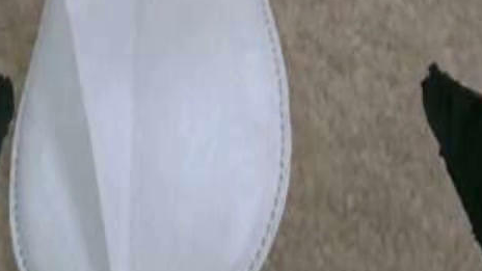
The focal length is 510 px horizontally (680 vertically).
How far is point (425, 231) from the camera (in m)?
0.162
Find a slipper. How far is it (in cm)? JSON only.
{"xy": [150, 166], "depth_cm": 17.7}
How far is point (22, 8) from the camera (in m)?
0.250
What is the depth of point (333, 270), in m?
0.163
